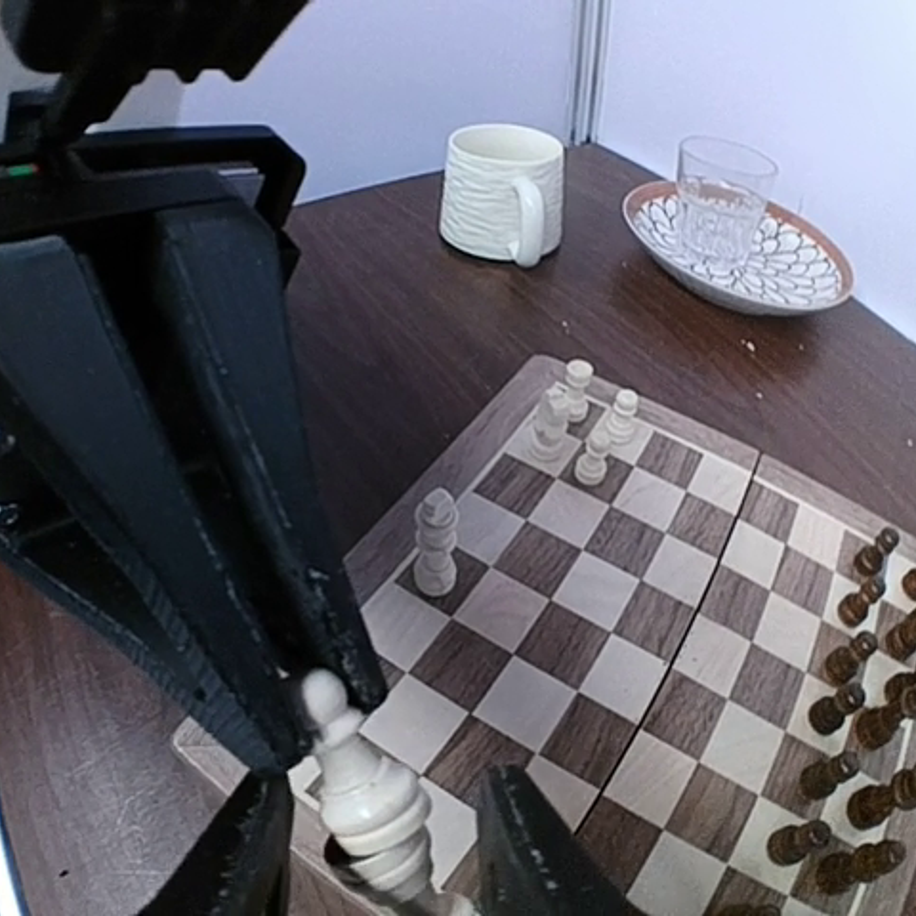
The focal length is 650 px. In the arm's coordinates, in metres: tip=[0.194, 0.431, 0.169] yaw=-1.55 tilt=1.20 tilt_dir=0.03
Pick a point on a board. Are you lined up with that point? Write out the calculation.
Board: pixel (613, 632)
Going straight down, the gripper lands at: (384, 799)
Error right in the picture ~ 0.089 m
Error up in the picture ~ 0.096 m
Picture right, in the arm's axes = (cos(yaw), sin(yaw)) = (cos(-1.55), sin(-1.55)) = (0.021, -1.000)
Picture up, in the arm's axes = (-sin(yaw), cos(yaw)) = (1.000, 0.021)
Move = error right * picture right + error up * picture up = 0.089 * (0.021, -1.000) + 0.096 * (1.000, 0.021) = (0.098, -0.087) m
New position = tip + move = (0.194, 0.431) + (0.098, -0.087) = (0.292, 0.344) m
Distance to move = sqrt(0.098**2 + (-0.087)**2) = 0.131 m
Lined up (within 0.02 m)? 0.131 >= 0.02, so no
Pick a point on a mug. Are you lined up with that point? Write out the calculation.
Mug: pixel (502, 191)
Going straight down, the gripper lands at: (384, 799)
Error right in the picture ~ 0.091 m
Error up in the picture ~ 0.420 m
Picture right, in the arm's axes = (cos(yaw), sin(yaw)) = (cos(-1.55), sin(-1.55)) = (0.021, -1.000)
Picture up, in the arm's axes = (-sin(yaw), cos(yaw)) = (1.000, 0.021)
Move = error right * picture right + error up * picture up = 0.091 * (0.021, -1.000) + 0.420 * (1.000, 0.021) = (0.422, -0.082) m
New position = tip + move = (0.194, 0.431) + (0.422, -0.082) = (0.616, 0.349) m
Distance to move = sqrt(0.422**2 + (-0.082)**2) = 0.430 m
Lined up (within 0.02 m)? 0.430 >= 0.02, so no
